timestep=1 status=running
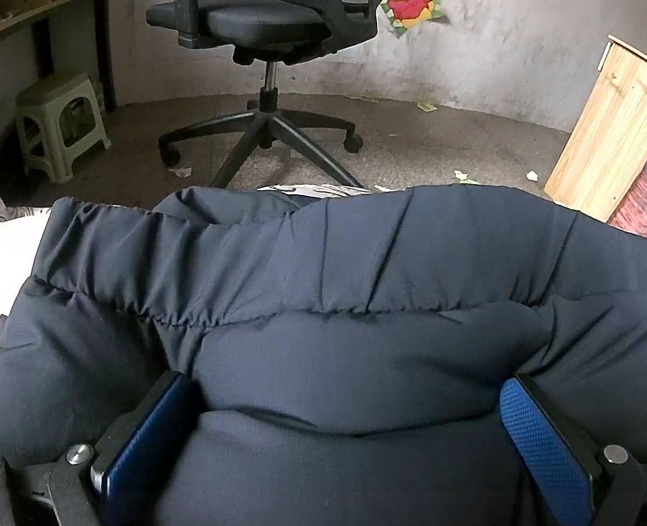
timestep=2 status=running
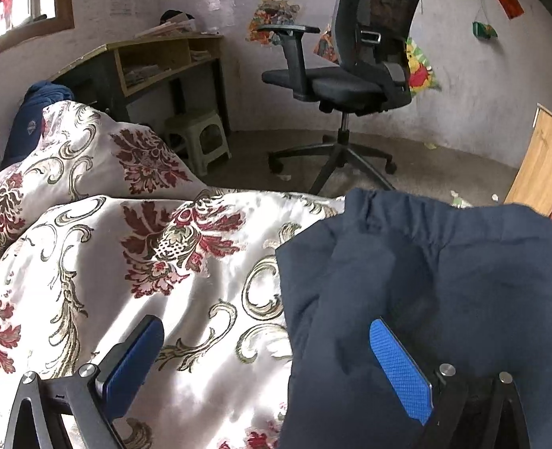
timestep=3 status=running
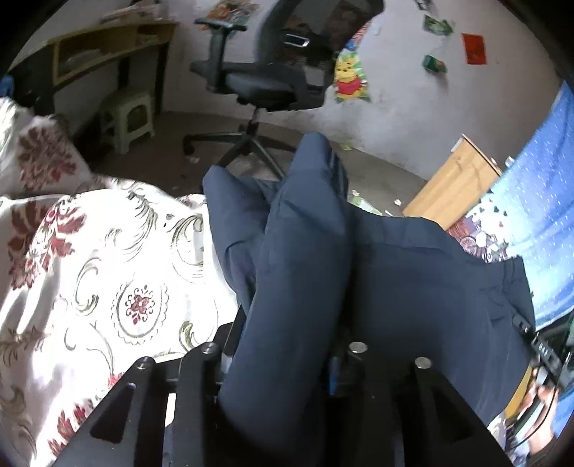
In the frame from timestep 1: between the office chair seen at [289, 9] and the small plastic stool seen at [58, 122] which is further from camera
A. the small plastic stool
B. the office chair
A
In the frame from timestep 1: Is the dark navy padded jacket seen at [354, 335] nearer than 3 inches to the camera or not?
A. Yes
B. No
B
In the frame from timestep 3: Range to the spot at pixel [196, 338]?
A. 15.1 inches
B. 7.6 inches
B
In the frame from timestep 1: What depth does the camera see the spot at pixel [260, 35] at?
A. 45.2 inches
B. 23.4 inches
B
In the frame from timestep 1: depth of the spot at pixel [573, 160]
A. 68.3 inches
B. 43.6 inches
B
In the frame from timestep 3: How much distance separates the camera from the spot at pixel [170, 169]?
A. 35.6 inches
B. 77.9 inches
A
